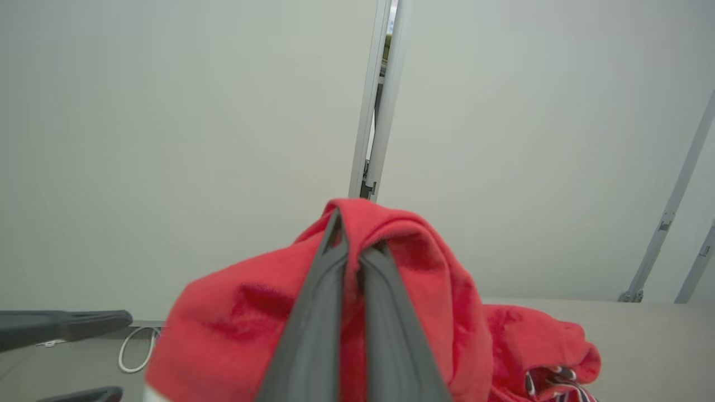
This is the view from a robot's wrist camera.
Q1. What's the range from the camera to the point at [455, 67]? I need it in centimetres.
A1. 64.3 cm

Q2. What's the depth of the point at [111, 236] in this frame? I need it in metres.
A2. 0.614 m

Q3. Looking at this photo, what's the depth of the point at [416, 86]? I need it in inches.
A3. 25.3 in

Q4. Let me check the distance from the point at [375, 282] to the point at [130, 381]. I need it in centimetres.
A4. 85.6 cm

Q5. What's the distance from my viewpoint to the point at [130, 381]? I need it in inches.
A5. 24.0 in

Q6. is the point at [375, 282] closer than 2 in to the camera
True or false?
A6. False

